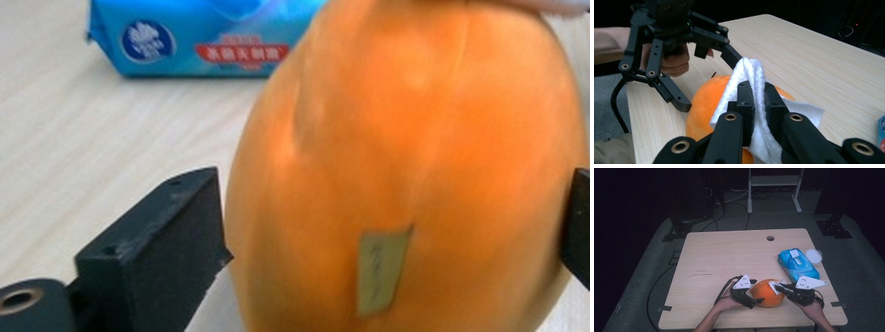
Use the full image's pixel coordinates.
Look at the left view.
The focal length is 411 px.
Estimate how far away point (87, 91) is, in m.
0.281
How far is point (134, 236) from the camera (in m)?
0.062
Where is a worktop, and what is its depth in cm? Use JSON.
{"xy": [42, 140], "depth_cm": 24.6}
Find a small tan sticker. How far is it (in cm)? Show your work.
Location: (383, 268)
Edges: (366, 315), (386, 234)
Size in the image = sqrt((386 - 366)^2 + (315 - 234)^2) = 83 px
Physical size ≈ 1.6 cm
Distance = focal length * physical size / size in the image = 411 * 1.6 / 83 = 7.9 cm
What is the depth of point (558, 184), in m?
0.087
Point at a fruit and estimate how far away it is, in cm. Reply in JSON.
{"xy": [410, 180], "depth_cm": 7.5}
